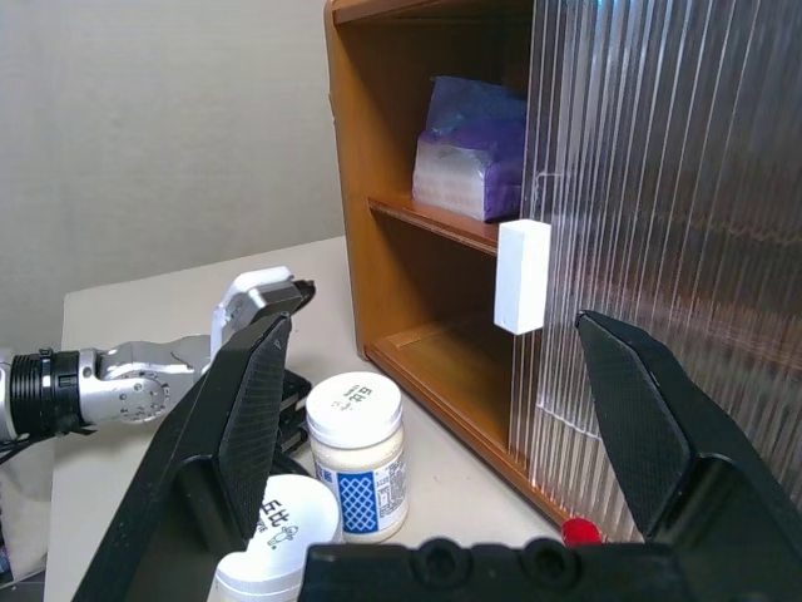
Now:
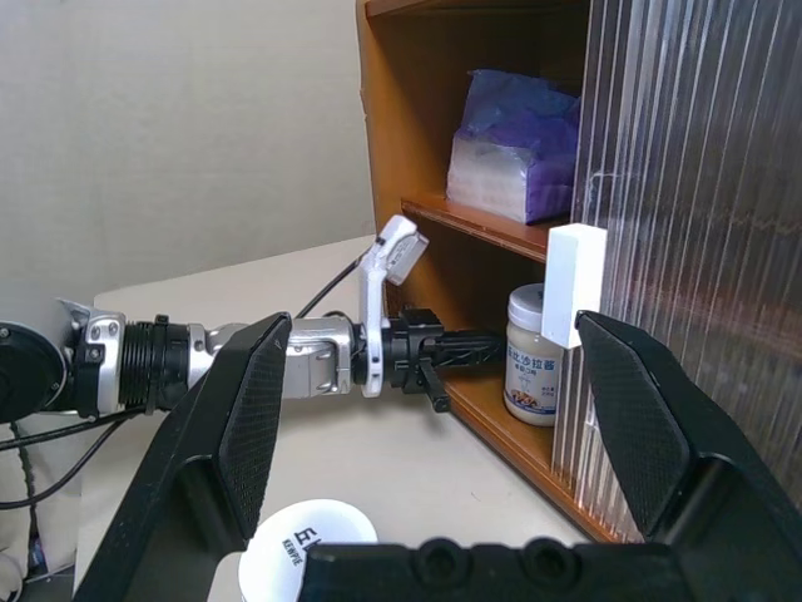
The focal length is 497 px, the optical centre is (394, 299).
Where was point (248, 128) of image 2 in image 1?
[222, 129]
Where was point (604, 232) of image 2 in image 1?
[548, 227]
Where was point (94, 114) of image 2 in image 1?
[64, 113]
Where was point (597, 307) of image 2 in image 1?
[543, 296]
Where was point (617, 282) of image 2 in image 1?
[561, 273]
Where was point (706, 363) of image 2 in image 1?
hidden
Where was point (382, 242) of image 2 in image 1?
moved
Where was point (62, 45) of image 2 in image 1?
[30, 42]
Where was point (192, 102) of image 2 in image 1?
[165, 102]
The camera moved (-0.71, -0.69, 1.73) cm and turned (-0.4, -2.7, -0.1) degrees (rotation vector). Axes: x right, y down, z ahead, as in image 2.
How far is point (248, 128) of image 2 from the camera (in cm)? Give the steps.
Same point in image 1: (222, 129)
Lens distortion: small
Without the rotation = (222, 129) rotated by (0.4, 2.7, 0.1) degrees = (248, 127)
Disparity in y = 127 − 128 = -1 px, too small to triangulate
Depth ≈ 93.9 cm
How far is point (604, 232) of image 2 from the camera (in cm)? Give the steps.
Same point in image 1: (548, 227)
Lens distortion: small
Without the rotation = (548, 227) rotated by (0.4, 2.7, 0.1) degrees = (574, 223)
Disparity in x = 574 − 604 = -30 px
Pixels from centre = 574 − 394 = 180 px
Depth = (focal length × move right − pixels from centre × move ahead) / disparity = (497 × (-0.71) − 180 × 1.73) / (-30) = (-352.87 − 311.4) / (-30) = -664.27 / (-30) = 22.1 cm
